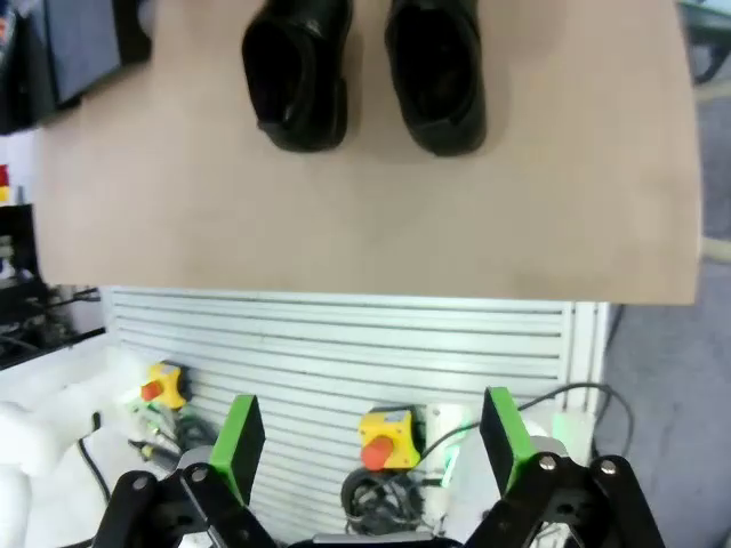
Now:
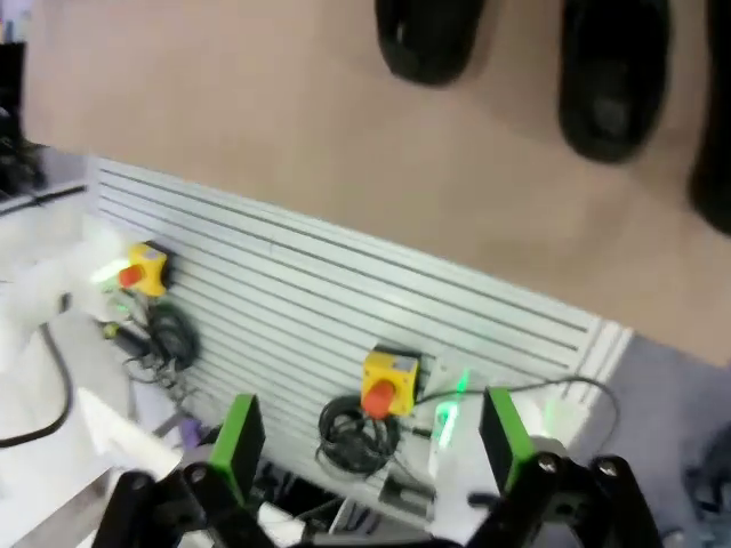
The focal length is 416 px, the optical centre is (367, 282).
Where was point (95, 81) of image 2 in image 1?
[94, 221]
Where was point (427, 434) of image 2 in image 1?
[437, 482]
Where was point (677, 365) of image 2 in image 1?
[719, 365]
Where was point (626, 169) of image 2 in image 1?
[502, 157]
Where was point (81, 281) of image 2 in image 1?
[110, 402]
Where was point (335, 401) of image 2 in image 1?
[351, 474]
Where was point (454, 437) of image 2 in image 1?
[457, 475]
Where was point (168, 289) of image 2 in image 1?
[188, 401]
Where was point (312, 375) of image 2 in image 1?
[326, 454]
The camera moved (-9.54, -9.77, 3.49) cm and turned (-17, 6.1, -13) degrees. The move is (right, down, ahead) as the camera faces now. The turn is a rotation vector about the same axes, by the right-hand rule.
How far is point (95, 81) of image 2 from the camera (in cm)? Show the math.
In image 1: (94, 221)
Lens distortion: too large to triangulate
Depth by eye ≈ 47.9 cm
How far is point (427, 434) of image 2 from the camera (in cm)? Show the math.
In image 1: (437, 482)
Lens distortion: too large to triangulate
Depth by eye ≈ 58.8 cm
